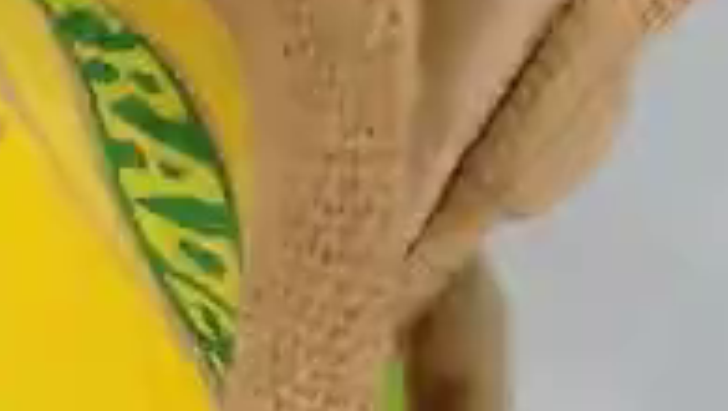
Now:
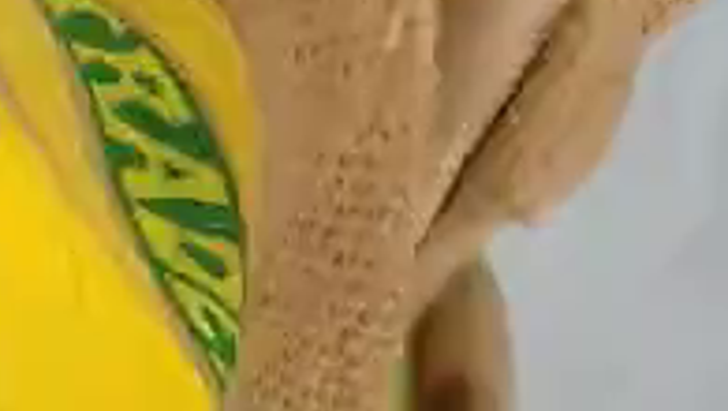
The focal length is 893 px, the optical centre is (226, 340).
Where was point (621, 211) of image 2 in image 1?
out of view
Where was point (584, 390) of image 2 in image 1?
out of view
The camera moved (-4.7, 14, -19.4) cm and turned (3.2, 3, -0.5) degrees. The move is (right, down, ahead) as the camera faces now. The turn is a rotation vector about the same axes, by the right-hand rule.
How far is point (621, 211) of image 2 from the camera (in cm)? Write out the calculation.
In image 1: out of view, so can't triangulate
Estimated depth ≈ 83.0 cm
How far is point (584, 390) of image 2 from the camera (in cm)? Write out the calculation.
In image 1: out of view, so can't triangulate
Estimated depth ≈ 88.7 cm
